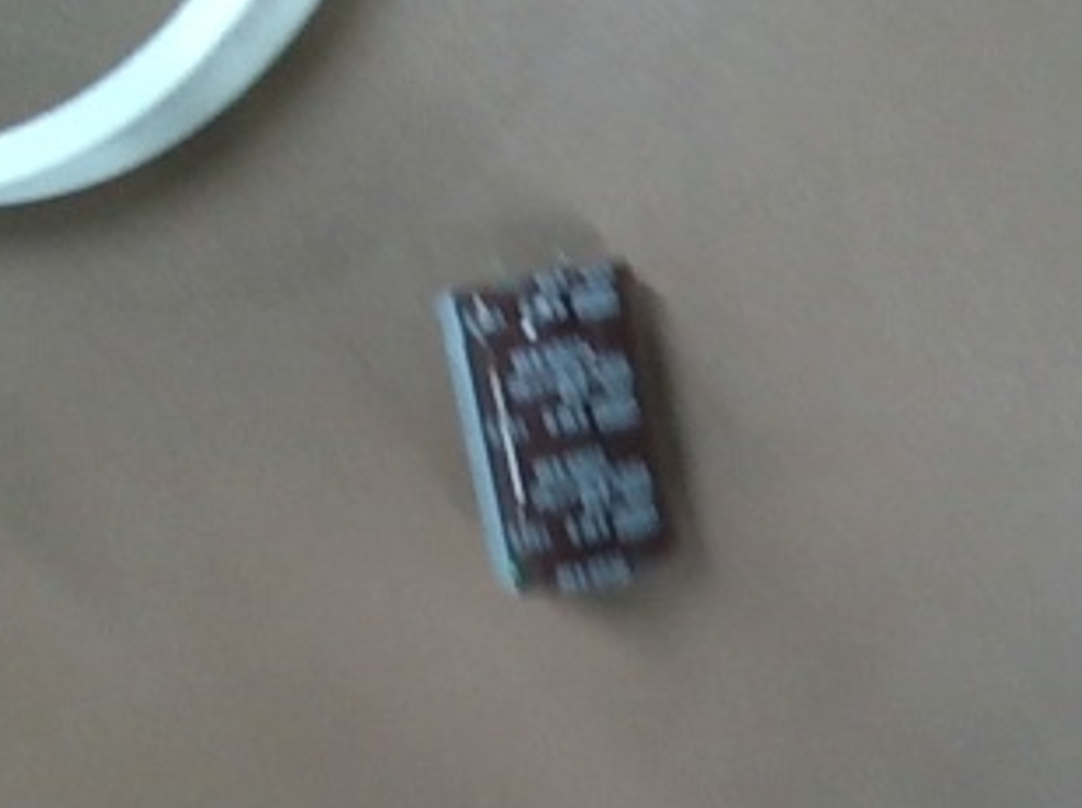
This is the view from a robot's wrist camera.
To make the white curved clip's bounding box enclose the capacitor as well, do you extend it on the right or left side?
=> Right.
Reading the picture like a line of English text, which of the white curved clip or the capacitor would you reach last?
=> The capacitor.
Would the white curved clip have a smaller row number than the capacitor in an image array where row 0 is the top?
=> Yes.
